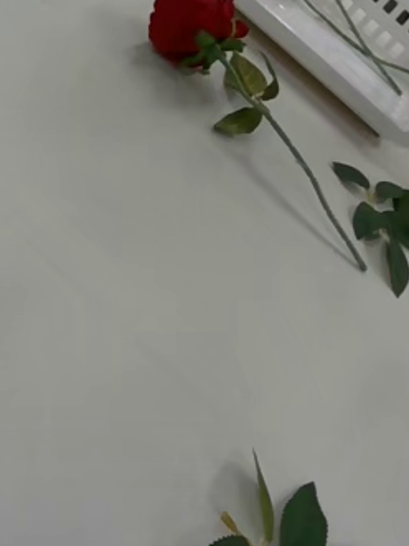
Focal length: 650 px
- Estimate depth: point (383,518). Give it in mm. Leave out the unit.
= 430
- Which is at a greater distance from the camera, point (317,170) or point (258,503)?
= point (317,170)
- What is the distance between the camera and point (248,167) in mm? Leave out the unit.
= 575
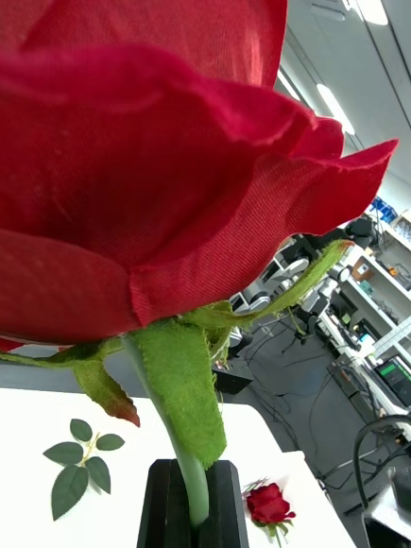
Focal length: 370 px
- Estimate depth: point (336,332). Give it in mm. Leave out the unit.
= 3147
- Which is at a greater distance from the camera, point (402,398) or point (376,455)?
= point (376,455)
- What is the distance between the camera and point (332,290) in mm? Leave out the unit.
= 2150
